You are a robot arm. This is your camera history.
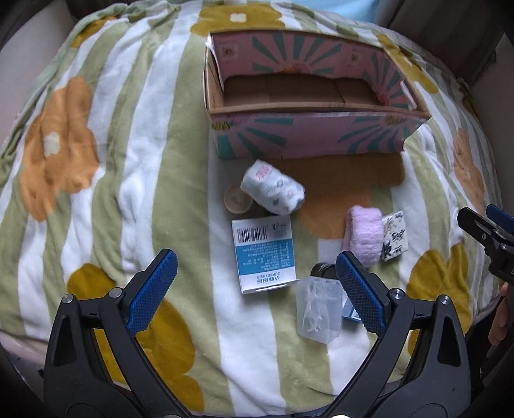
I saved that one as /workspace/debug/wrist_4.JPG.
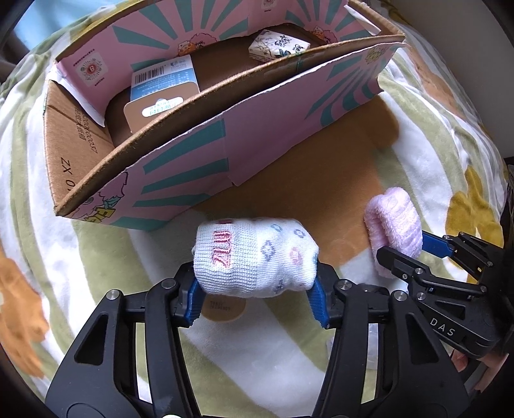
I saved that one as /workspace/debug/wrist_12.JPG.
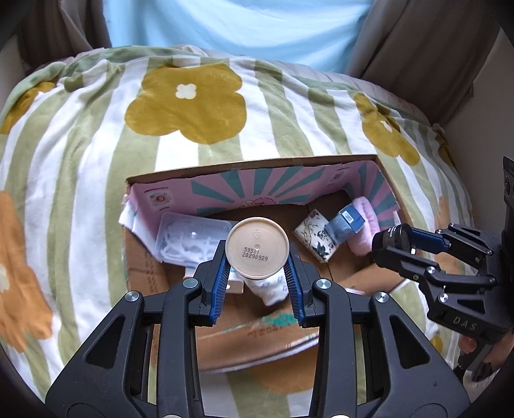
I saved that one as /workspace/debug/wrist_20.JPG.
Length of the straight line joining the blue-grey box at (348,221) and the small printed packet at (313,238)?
Somewhere around 5.2 centimeters.
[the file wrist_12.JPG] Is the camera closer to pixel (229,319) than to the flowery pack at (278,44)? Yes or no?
yes
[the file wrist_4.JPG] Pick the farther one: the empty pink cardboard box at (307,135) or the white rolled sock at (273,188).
The empty pink cardboard box is farther.
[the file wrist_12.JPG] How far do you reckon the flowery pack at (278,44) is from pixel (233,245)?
Best guess: 22.1 centimeters.
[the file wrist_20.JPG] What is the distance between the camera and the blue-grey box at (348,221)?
Estimated at 23.2 centimeters.
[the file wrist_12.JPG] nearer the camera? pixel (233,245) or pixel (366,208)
Pixel (233,245) is the nearer one.
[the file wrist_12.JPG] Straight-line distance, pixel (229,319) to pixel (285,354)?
About 6.6 centimeters, straight-line.
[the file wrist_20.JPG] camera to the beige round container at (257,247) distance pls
Roughly 10.3 centimeters from the viewpoint.
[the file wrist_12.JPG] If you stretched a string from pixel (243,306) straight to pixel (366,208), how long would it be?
Approximately 13.5 centimeters.
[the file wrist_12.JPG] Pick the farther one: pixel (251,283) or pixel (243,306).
Pixel (243,306) is the more distant one.
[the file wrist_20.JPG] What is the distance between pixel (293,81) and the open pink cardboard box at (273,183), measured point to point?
approx 38.1 centimeters
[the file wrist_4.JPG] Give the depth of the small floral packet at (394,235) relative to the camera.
The depth is 23.0 centimeters.
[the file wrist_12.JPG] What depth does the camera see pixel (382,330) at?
That's 6.0 centimeters.
